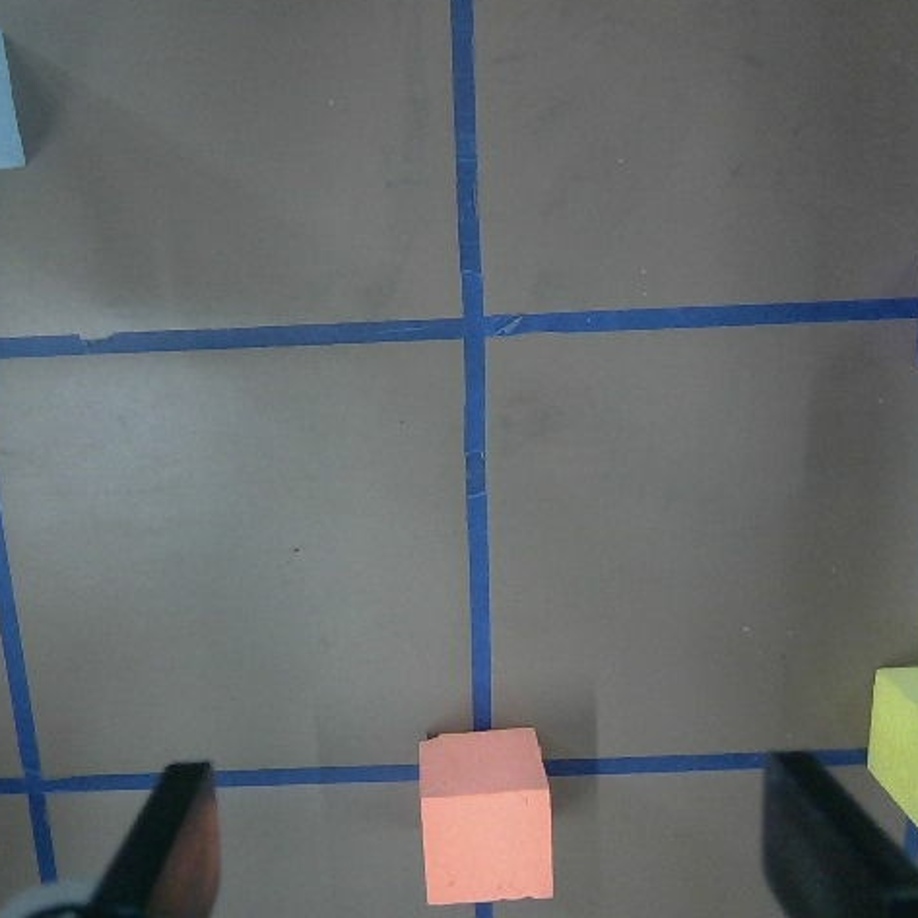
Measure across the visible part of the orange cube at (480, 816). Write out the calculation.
True size ≈ 6.1 cm
Edges: (421, 820), (549, 812)
Apparent size = sqrt((549 - 421)^2 + (820 - 812)^2) = 128 px
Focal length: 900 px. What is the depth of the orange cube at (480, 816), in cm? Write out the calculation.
Depth = focal length * true size / apparent size = 900 * 6.1 / 128 = 42.9 cm
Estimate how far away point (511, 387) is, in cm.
44.3
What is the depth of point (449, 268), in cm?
43.1
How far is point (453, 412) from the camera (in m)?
0.446
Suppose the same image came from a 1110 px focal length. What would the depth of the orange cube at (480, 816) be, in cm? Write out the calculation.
Depth = focal length * true size / apparent size = 1110 * 6.1 / 128 = 52.9 cm
